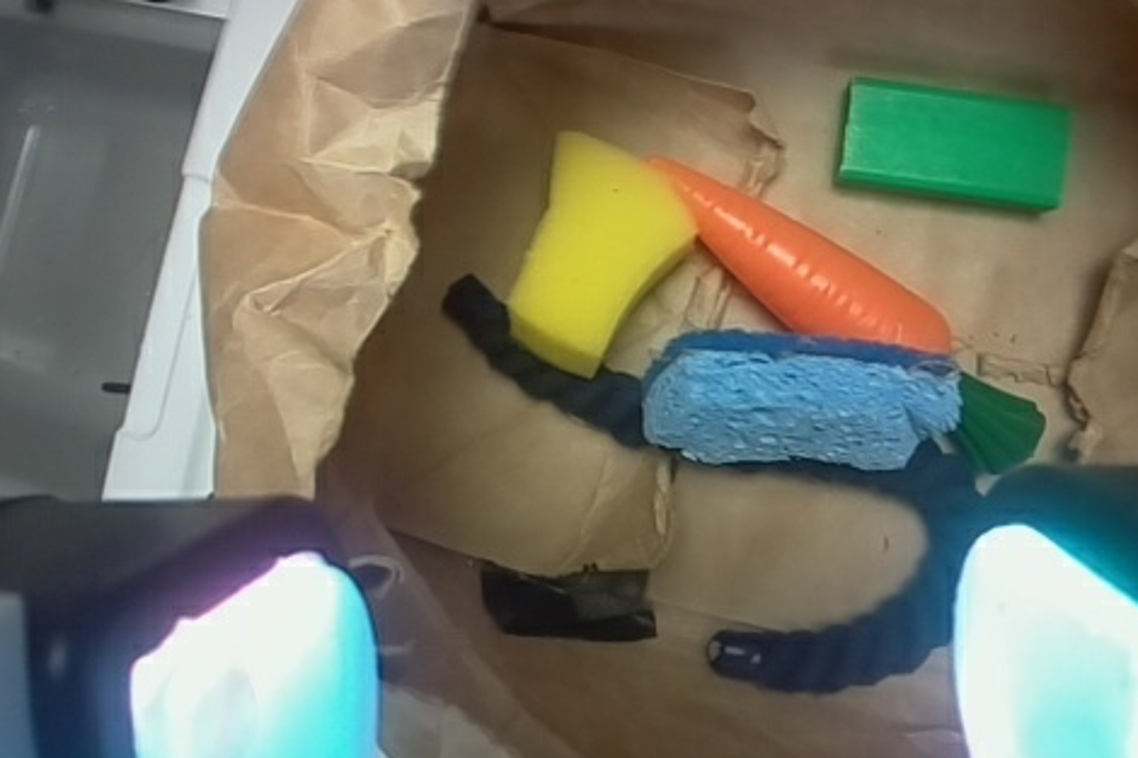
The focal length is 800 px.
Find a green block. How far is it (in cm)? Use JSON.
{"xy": [952, 144], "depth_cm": 22.0}
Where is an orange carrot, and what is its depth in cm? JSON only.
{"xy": [807, 260], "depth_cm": 21.2}
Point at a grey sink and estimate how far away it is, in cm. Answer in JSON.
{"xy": [15, 233], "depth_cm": 33.9}
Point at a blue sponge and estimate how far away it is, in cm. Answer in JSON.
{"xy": [802, 400], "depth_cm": 18.4}
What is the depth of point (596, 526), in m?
0.23
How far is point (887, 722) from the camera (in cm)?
21.3
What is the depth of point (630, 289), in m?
0.20
